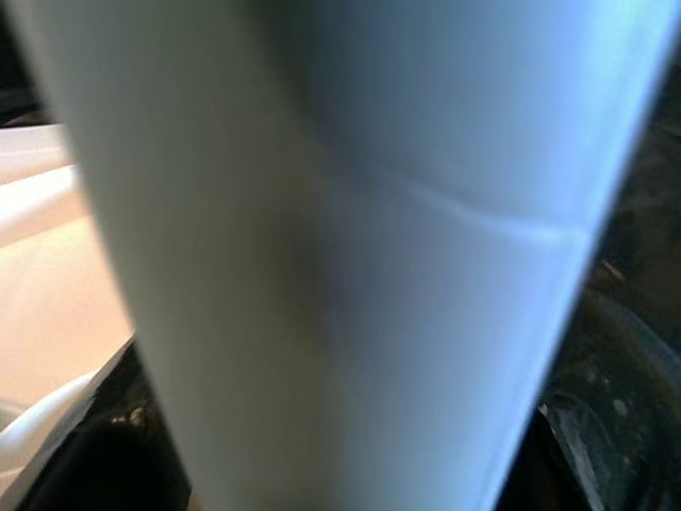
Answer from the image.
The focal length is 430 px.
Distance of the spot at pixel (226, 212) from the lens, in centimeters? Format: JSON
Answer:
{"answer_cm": 6.1}
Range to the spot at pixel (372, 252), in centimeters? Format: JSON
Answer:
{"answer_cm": 6.1}
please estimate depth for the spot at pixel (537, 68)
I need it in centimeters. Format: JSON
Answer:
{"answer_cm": 8.0}
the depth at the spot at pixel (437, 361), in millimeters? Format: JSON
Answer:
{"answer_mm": 62}
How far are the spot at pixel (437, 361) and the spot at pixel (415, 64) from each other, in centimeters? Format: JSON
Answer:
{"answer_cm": 4.3}
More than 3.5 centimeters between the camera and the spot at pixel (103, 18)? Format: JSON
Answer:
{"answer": true}
